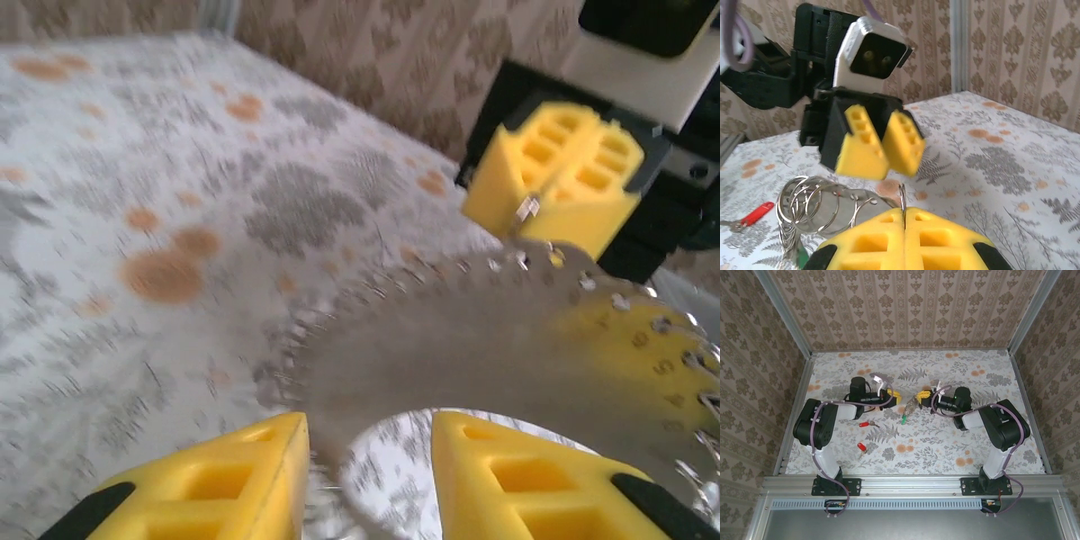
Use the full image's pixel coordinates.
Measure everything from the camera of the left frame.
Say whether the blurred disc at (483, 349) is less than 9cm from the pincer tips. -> Yes
